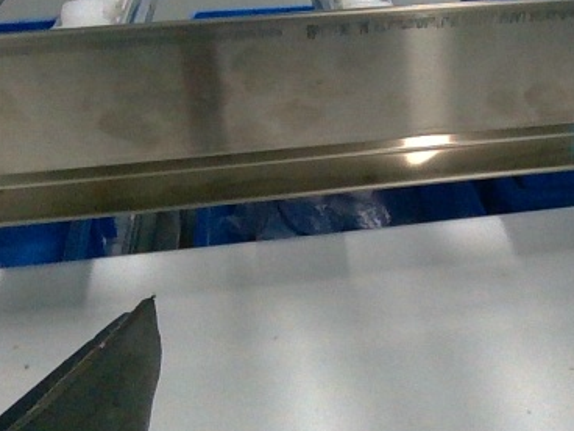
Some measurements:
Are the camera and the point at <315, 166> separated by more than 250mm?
Yes.
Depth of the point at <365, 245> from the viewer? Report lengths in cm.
40.1cm.
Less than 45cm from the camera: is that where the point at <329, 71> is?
Yes.
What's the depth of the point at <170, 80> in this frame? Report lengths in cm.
27.0cm.
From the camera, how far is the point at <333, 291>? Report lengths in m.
0.379m.
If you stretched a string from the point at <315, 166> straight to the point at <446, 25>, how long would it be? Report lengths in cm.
9.8cm.
